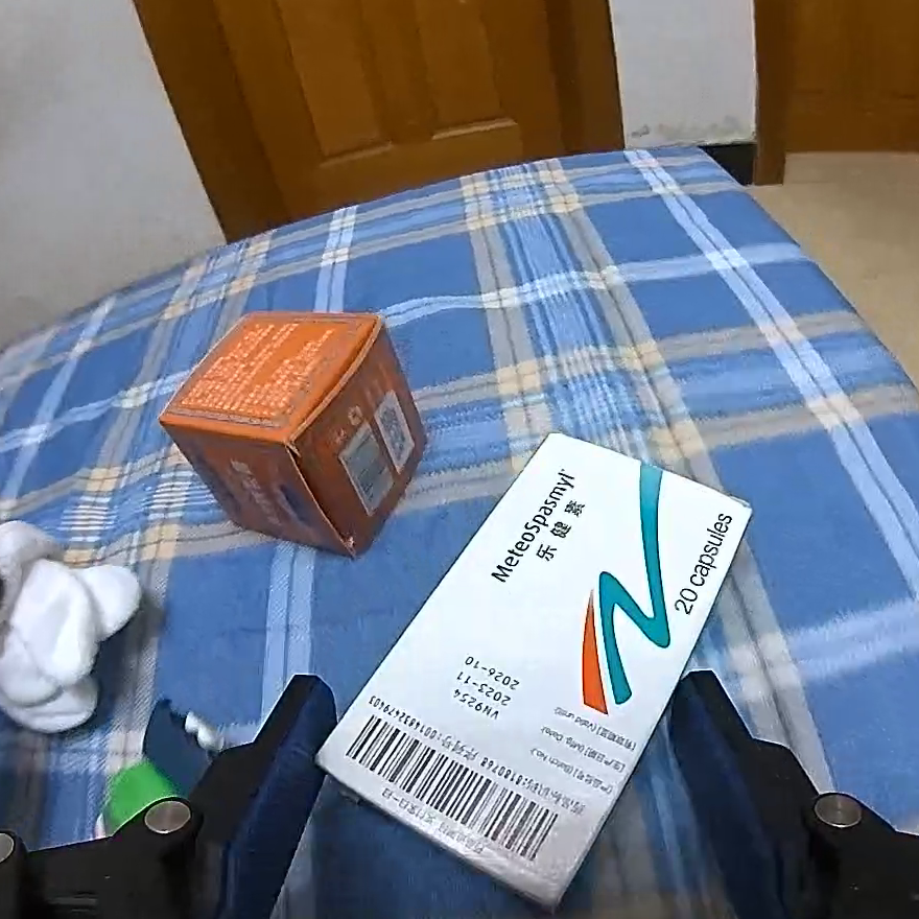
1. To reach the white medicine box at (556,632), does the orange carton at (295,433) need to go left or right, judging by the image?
Right
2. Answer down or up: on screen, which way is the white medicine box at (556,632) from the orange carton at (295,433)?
Down
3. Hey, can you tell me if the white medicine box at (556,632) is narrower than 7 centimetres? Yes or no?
Yes
